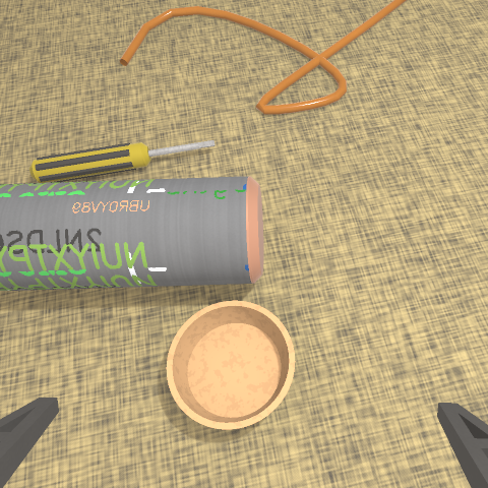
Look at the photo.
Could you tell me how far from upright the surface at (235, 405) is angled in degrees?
90
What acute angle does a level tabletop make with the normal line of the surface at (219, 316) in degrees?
17
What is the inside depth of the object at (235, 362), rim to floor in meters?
0.013
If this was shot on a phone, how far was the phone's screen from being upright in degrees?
60
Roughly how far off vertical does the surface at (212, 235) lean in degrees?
55
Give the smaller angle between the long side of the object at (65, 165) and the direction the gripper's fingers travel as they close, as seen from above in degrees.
12
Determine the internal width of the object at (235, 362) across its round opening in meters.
0.052
